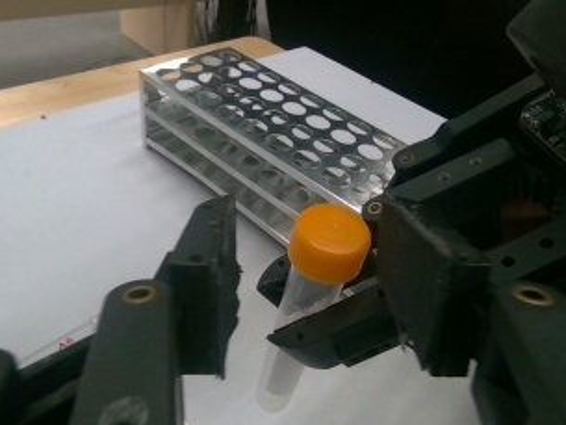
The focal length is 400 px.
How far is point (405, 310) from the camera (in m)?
0.10
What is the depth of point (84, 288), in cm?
25.3
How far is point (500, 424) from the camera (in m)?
0.07
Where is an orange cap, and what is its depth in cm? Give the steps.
Location: (331, 236)
Opposite edges: (318, 281), (341, 206)
Size in pixels = √((341 - 318)² + (281 - 206)²) = 78 px
Physical size ≈ 2.2 cm
Depth = focal length × physical size / size in pixels = 400 × 2.2 / 78 = 11.3 cm
